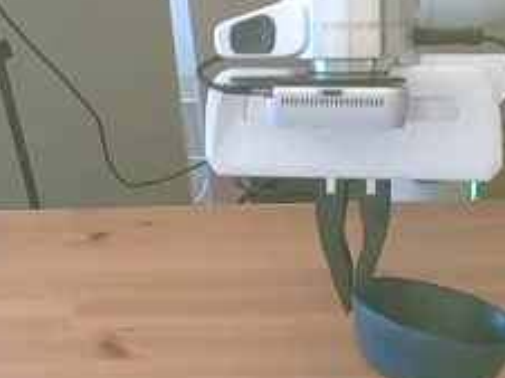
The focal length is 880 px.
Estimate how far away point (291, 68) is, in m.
0.557
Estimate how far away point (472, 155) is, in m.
0.554
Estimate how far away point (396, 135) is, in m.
0.562
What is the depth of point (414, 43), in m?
0.550
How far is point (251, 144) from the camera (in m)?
0.586
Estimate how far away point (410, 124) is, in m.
0.558
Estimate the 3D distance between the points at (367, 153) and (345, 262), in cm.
7.9
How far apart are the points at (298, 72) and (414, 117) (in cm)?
8.0
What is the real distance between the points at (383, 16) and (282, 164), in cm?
11.8
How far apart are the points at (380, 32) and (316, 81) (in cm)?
5.3
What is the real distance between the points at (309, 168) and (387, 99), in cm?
6.9
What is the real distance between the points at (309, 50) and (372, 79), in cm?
4.4
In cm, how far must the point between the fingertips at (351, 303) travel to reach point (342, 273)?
2.7
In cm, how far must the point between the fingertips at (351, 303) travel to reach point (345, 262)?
3.5
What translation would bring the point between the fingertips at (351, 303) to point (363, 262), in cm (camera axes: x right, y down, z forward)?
0.6, -2.8, -2.2
